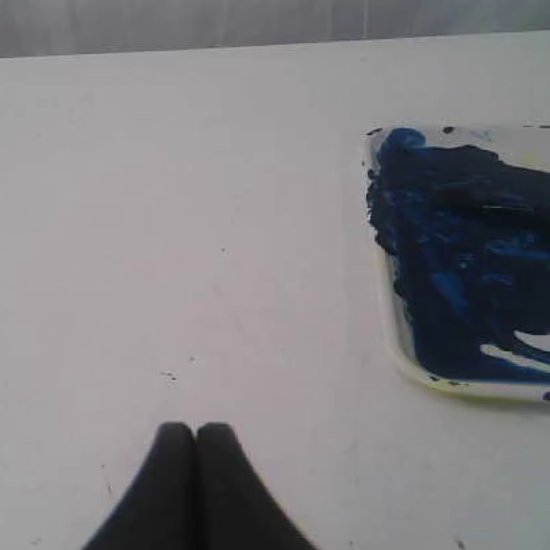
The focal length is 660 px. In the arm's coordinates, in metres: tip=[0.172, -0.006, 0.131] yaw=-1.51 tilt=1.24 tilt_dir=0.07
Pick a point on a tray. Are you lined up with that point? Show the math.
Tray: pixel (403, 354)
Where the gripper would land, going straight down: below the picture
Error right in the picture ≈ 0.100 m
Error up in the picture ≈ 0.162 m
Picture right, in the arm's axes = (cos(yaw), sin(yaw)) = (cos(-1.51), sin(-1.51)) = (0.061, -0.998)
Picture up, in the arm's axes = (-sin(yaw), cos(yaw)) = (0.998, 0.061)
Move = error right * picture right + error up * picture up = 0.100 * (0.061, -0.998) + 0.162 * (0.998, 0.061) = (0.168, -0.090) m
Goal = tip + move = (0.172, -0.006) + (0.168, -0.090) = (0.340, -0.096) m
Length of the move = sqrt(0.168^2 + (-0.090)^2) = 0.191 m
Lined up (within 0.02 m)? 0.191 >= 0.02, so no
